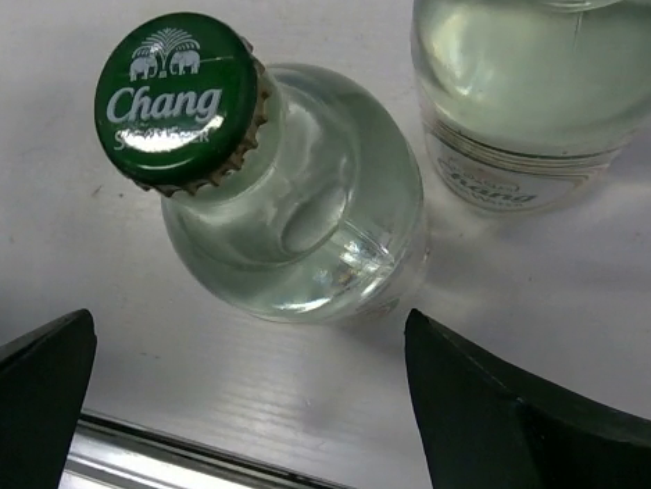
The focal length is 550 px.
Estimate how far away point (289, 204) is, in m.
0.106
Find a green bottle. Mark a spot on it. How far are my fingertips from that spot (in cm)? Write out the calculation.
Where the fingertips would meet: at (247, 329), depth ≈ 14.9 cm
Green bottle: at (285, 172), depth ≈ 10.1 cm
Forward = object depth − fingertip depth = 10.1 − 14.9 = -4.8 cm
Right of the fingertips ≈ 0.9 cm
Down from the fingertips ≈ -3.5 cm
Straight-line distance = √(forward² + right² + down²) = √((-4.8)² + 0.9² + (-3.5)²) = 6.0 cm
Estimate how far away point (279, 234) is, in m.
0.110
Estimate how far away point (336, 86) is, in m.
0.118
